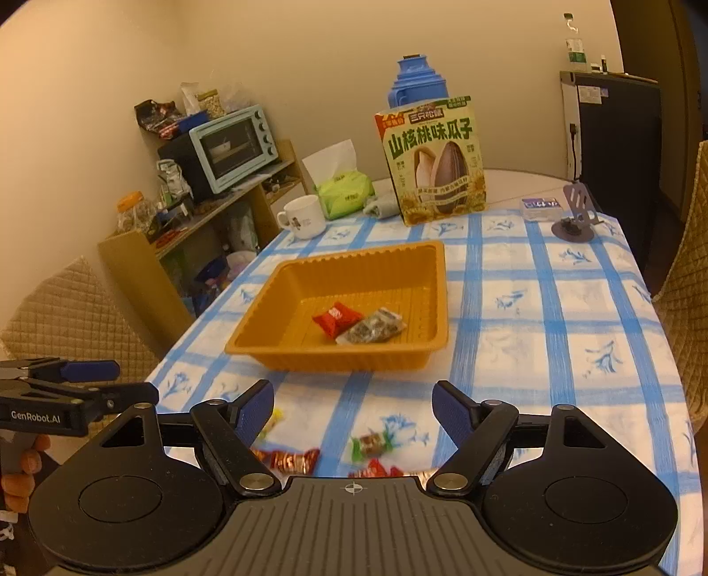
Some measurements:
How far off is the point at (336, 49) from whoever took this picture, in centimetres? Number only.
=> 106.4
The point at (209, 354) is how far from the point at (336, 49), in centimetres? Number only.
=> 127.6
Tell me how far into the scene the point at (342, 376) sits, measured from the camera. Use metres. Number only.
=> 0.405
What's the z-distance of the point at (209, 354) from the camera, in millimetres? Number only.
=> 515
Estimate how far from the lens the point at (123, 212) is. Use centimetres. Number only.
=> 99.1
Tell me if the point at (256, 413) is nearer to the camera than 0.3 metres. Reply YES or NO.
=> YES
